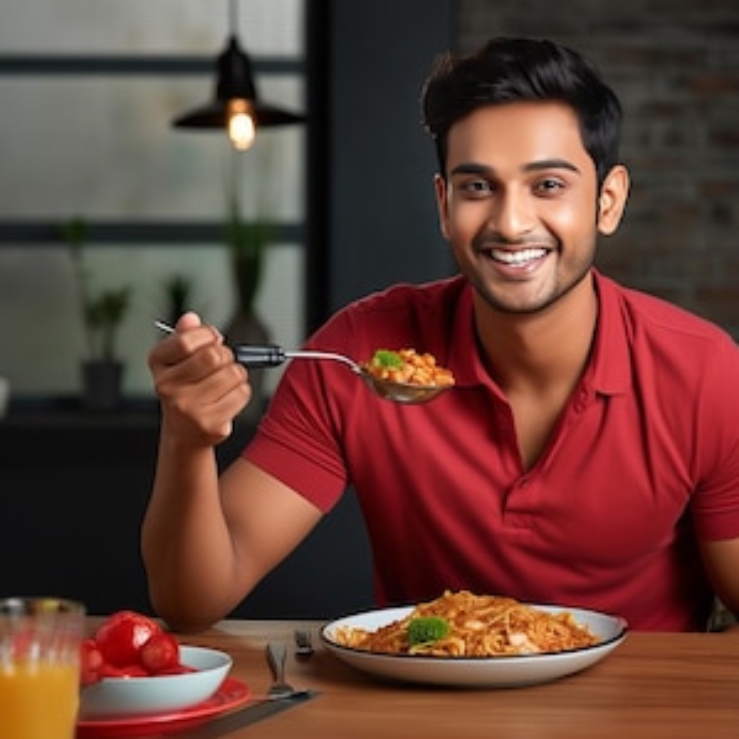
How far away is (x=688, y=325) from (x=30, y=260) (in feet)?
7.39

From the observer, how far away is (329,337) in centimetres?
261

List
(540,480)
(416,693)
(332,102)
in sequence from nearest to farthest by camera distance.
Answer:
(416,693) → (540,480) → (332,102)

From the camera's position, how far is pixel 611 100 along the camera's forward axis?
248 centimetres

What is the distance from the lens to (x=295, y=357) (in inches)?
92.0

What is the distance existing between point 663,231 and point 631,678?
9.13 feet

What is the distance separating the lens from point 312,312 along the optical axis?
4.35 meters

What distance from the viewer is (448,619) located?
206 centimetres

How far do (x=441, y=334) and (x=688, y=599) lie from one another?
442 mm

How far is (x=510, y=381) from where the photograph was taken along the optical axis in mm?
2491

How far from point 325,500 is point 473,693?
1.96 feet

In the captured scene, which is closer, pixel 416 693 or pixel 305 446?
pixel 416 693

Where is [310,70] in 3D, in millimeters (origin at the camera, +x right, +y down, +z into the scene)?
(-123, -621, 4359)

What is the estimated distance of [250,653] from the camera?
7.08 ft

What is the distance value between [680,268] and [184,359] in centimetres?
278

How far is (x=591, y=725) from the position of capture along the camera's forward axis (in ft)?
5.98

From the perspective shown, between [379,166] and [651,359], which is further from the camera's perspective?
[379,166]

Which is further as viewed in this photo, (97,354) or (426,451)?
(97,354)

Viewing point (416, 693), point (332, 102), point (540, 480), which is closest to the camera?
point (416, 693)

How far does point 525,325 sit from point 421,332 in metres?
0.19

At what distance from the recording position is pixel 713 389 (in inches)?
96.7

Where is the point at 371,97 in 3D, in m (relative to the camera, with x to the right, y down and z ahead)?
(0.01, -0.55, 4.24)

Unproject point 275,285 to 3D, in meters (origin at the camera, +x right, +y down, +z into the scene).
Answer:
(-0.20, -0.18, 4.46)
